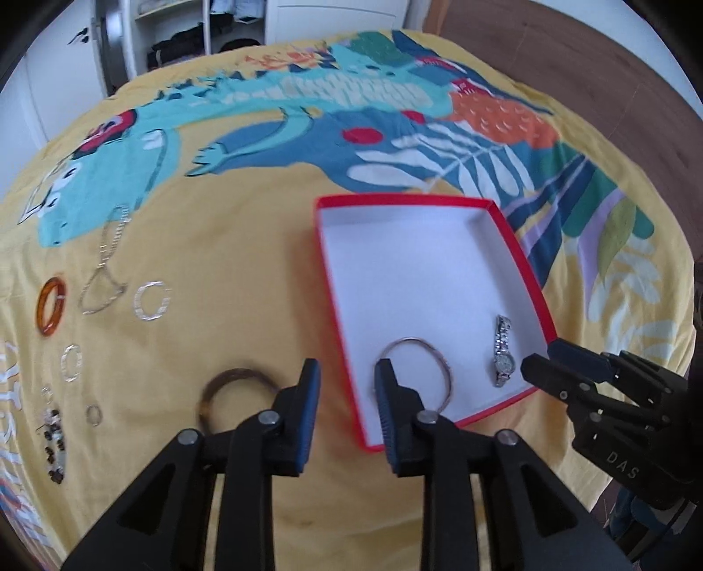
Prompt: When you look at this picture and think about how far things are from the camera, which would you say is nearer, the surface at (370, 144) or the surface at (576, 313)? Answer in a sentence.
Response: Between the surface at (576, 313) and the surface at (370, 144), the nearer to the camera turns out to be the surface at (576, 313).

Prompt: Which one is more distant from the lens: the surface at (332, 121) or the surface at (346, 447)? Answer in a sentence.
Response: Between the surface at (332, 121) and the surface at (346, 447), the one lying at greater depth is the surface at (332, 121).

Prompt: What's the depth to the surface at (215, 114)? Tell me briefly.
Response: From the lens, the surface at (215, 114) is about 349mm away.

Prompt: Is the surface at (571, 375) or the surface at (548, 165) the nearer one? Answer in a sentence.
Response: Between the surface at (571, 375) and the surface at (548, 165), the one closer to the camera is the surface at (571, 375).

